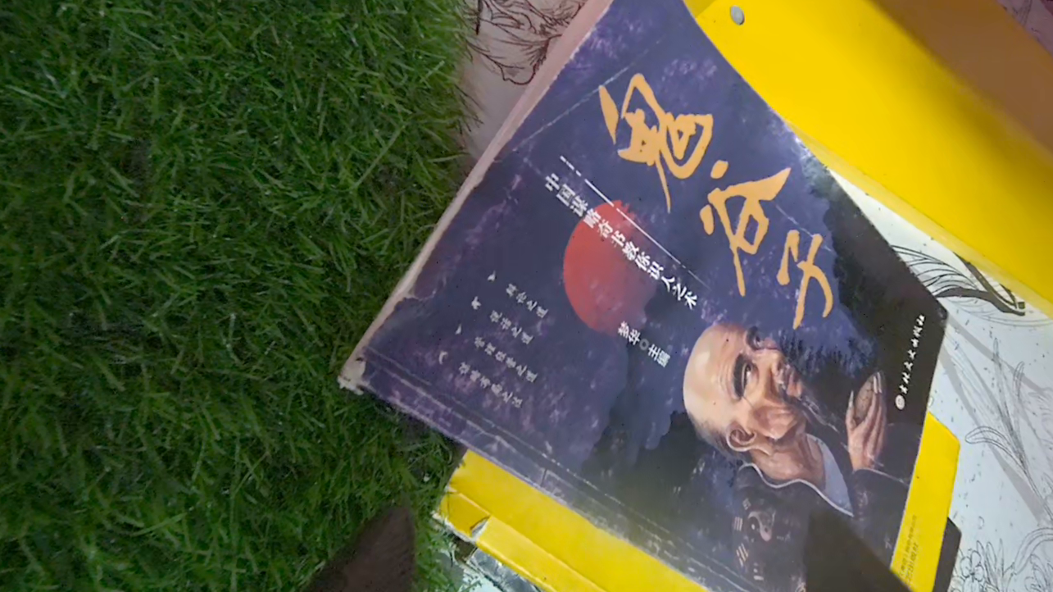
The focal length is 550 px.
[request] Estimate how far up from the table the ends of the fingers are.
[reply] Roughly 4.4 inches
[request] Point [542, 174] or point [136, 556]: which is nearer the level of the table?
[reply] Point [136, 556]
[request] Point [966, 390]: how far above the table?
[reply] Roughly 0.0 inches
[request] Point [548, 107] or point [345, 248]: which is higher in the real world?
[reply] Point [548, 107]
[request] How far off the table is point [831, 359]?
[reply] Roughly 1.9 inches
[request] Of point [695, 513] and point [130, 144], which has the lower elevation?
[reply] Point [130, 144]
